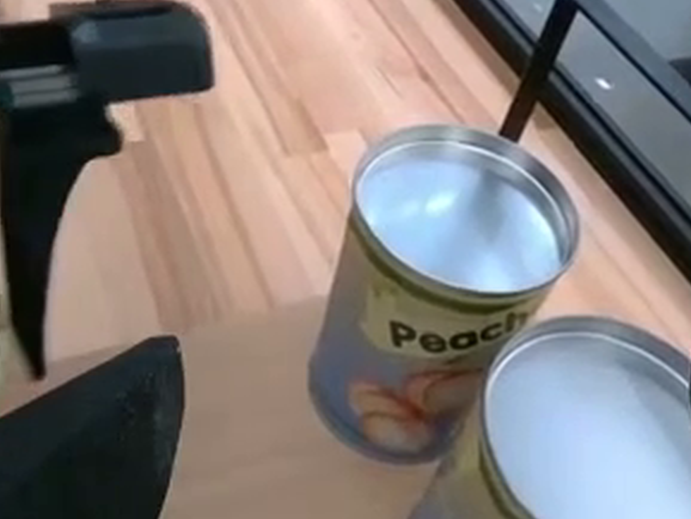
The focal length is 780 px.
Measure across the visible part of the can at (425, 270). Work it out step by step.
Physical span: about 11.4 cm
Edge pixels: (325, 419), (511, 144)
Apparent span = sqrt((511 - 325)^2 + (419 - 144)^2) = 332 px
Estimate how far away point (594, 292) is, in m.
0.409
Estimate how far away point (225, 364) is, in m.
0.285
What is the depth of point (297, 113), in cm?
45.7
